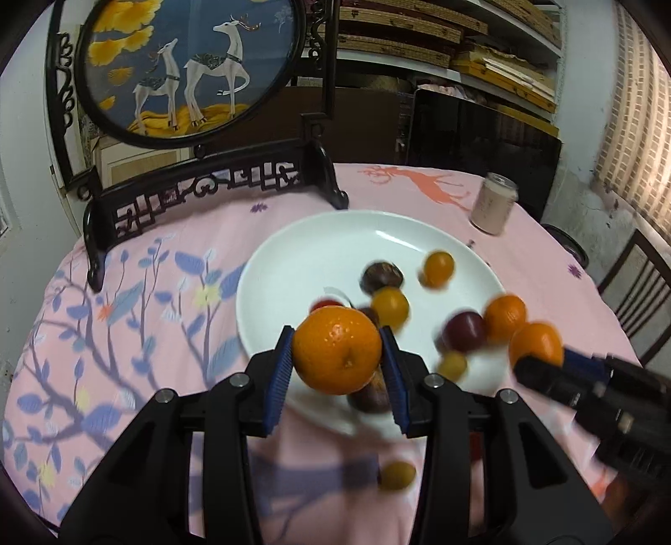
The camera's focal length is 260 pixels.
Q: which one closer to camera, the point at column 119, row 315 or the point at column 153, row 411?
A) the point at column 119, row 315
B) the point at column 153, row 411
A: B
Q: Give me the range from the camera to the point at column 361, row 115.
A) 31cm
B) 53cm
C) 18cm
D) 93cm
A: D
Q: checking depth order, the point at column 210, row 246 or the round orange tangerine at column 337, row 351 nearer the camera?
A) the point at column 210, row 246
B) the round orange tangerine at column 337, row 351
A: B
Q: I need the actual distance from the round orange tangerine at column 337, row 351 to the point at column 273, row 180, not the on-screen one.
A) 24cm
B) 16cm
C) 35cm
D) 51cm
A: C
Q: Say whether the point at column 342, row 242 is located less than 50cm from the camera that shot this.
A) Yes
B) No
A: A
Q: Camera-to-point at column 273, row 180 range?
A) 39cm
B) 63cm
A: A
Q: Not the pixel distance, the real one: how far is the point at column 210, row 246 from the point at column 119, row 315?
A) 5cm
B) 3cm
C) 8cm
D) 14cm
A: D
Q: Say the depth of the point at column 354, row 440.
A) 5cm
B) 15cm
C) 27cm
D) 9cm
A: B
